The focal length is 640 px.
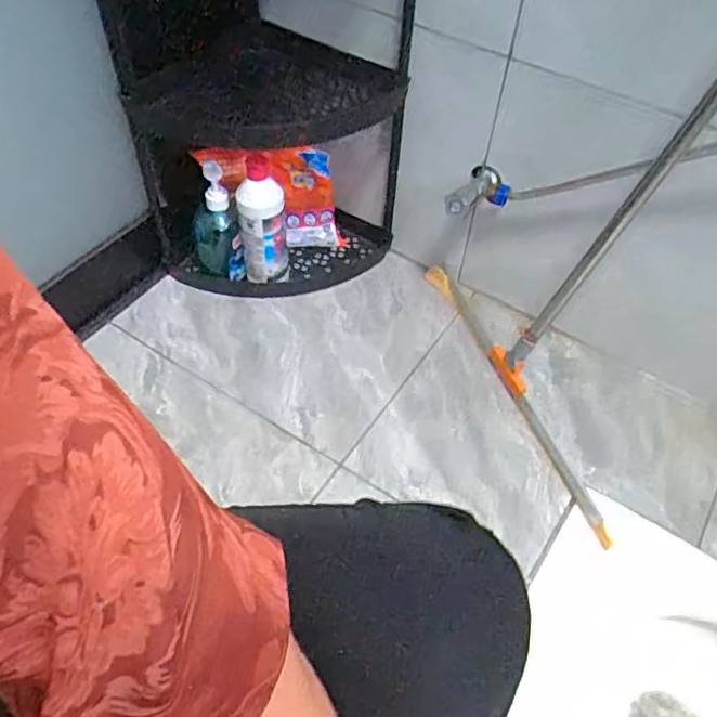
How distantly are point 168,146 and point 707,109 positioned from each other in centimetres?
61.3

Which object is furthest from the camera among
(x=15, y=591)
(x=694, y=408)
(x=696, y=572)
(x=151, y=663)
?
(x=694, y=408)

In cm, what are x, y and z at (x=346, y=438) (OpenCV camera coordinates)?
(-1.6, 9.9, 79.3)

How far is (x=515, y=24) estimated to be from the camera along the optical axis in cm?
71.2

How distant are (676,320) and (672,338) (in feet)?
0.087

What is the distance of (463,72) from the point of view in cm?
77.7

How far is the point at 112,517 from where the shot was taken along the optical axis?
170mm

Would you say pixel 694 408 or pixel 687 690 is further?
pixel 694 408

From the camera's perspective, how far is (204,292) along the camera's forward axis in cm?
95.0

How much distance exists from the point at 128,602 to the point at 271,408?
643mm

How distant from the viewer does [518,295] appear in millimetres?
947

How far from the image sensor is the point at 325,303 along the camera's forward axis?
36.49 inches

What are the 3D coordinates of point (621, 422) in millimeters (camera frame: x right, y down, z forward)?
(360, 88, 873)

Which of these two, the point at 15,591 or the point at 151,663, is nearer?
the point at 15,591

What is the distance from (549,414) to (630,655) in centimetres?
30.8

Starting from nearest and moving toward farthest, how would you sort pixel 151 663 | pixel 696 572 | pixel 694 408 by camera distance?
pixel 151 663
pixel 696 572
pixel 694 408

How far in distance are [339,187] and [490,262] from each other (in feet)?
0.806

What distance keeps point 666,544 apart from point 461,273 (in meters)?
0.461

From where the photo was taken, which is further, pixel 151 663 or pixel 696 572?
pixel 696 572

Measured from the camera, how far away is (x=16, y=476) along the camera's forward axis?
143mm

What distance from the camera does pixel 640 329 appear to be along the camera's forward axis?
2.818ft

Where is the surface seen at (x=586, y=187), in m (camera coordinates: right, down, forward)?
(0.256, -0.191, 0.714)

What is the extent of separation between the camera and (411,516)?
0.303 metres
